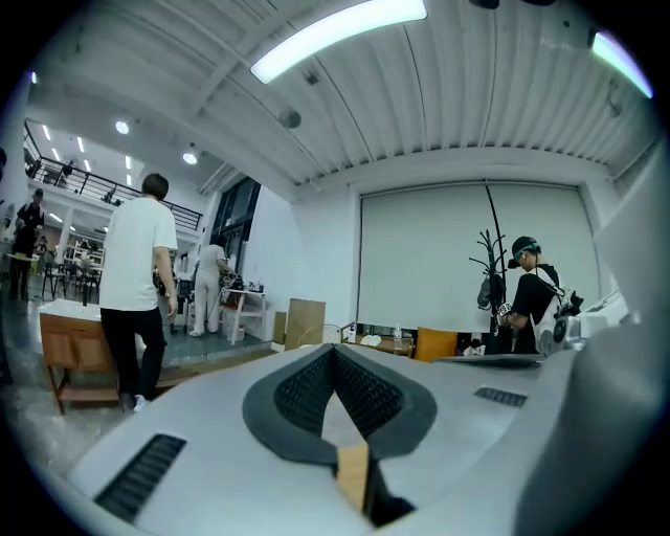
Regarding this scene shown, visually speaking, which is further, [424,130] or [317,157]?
[317,157]

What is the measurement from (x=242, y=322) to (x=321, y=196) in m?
2.301

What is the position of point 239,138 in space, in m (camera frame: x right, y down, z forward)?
(-1.220, -1.657, 1.518)

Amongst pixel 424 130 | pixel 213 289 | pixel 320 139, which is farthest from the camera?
pixel 213 289

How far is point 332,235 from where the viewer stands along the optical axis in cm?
217.7

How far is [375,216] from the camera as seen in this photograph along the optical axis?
2.133m

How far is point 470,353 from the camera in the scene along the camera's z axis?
1279 mm

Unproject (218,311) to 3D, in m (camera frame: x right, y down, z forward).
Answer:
(-1.929, 0.726, 2.250)

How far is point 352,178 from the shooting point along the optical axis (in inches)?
81.44

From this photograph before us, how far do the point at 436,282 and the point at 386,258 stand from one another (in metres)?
0.657

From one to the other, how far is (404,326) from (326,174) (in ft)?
7.948

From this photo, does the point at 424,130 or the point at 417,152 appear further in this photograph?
the point at 417,152

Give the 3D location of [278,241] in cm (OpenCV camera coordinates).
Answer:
(-97.8, -46.7, 269.3)

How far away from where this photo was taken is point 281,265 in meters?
2.560

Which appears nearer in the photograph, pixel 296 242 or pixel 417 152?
pixel 417 152

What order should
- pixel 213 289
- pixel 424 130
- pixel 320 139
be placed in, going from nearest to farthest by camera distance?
pixel 424 130, pixel 320 139, pixel 213 289

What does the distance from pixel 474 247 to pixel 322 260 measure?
190.4 cm

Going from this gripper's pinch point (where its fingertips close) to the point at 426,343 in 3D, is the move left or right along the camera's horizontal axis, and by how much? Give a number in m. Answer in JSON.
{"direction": "right", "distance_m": 0.864}

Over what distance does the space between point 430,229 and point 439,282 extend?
0.643 m

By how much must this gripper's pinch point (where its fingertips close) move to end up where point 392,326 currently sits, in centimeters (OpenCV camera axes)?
(67.8, 64.5, 166.6)

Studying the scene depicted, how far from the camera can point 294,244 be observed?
2491 millimetres

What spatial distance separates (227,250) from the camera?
4.273 metres

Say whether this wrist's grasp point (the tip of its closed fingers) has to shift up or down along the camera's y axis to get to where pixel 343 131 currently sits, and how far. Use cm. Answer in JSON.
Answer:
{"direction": "up", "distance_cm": 162.6}

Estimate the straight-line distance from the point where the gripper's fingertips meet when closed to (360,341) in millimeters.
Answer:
1542

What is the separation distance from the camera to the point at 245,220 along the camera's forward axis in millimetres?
3866

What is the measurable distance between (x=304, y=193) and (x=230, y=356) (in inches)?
104.15

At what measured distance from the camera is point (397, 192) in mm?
2029
